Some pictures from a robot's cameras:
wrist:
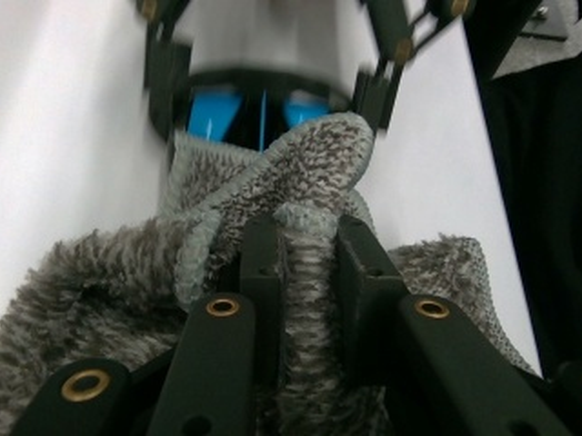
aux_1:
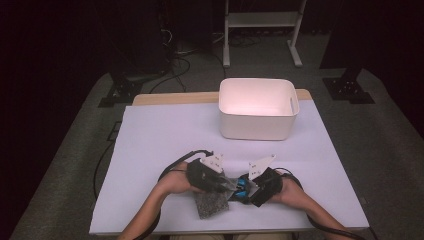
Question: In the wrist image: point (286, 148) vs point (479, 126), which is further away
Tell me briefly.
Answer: Point (479, 126).

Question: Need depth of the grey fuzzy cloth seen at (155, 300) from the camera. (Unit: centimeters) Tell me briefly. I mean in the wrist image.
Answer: 9.3 cm.

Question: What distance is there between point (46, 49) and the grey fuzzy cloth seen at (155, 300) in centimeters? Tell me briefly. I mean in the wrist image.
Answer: Roughly 15.3 cm.

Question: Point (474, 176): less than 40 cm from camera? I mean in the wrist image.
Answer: Yes

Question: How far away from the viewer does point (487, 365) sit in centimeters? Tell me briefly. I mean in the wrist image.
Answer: Close to 5.7 cm.

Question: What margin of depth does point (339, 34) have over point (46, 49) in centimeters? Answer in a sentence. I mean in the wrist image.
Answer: Point (339, 34) sits 2.8 cm further back.

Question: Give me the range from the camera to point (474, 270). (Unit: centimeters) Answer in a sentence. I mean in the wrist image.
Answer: The camera is 10.0 cm from point (474, 270).

